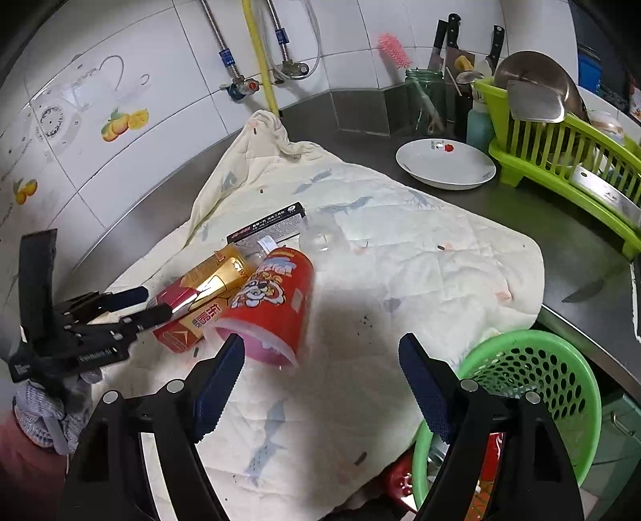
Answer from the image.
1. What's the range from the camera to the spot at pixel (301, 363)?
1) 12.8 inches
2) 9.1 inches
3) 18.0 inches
2) 9.1 inches
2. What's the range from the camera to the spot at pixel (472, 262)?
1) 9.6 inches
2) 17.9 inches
1) 9.6 inches
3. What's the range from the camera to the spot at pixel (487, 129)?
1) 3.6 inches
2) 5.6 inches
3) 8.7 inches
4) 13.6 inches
4) 13.6 inches
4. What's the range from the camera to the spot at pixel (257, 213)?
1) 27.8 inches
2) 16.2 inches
2) 16.2 inches
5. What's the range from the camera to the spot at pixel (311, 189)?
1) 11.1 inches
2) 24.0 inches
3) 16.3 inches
3) 16.3 inches
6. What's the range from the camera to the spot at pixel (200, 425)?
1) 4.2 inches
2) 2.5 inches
2) 2.5 inches
